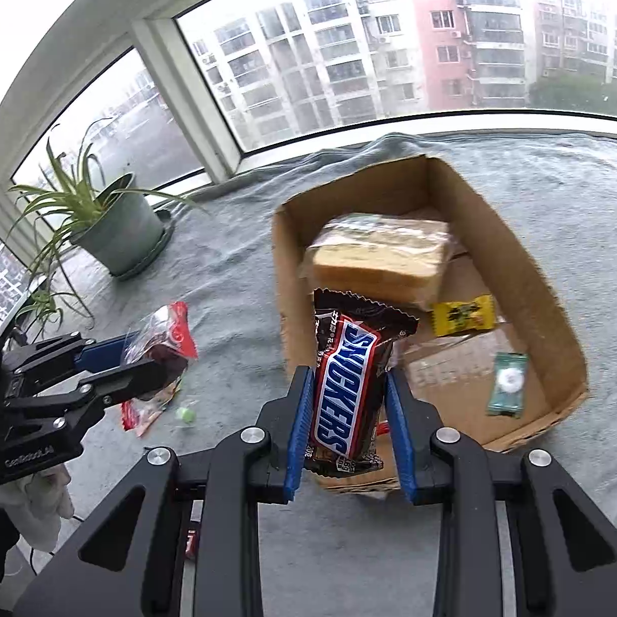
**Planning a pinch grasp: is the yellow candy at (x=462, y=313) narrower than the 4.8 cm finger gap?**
yes

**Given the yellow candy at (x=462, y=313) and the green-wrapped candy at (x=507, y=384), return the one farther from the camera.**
the yellow candy

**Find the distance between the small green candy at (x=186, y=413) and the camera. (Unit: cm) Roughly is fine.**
approximately 25 cm

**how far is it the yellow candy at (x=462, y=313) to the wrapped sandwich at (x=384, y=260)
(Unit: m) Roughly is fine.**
approximately 0.07 m

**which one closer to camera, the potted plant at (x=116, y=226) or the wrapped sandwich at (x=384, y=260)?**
the wrapped sandwich

